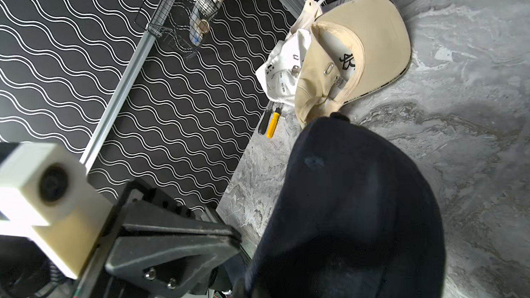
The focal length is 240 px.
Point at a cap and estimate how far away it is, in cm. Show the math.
Pixel: (358, 54)
Endpoints: (322, 15), (363, 95)
Size in the image = sqrt((363 - 322)^2 + (95 - 15)^2) = 90 px
Physical size: about 17.3 cm
Distance = focal length * physical size / size in the image = 240 * 17.3 / 90 = 46.1 cm
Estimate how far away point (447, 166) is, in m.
0.327
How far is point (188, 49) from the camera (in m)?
0.713
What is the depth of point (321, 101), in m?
0.523
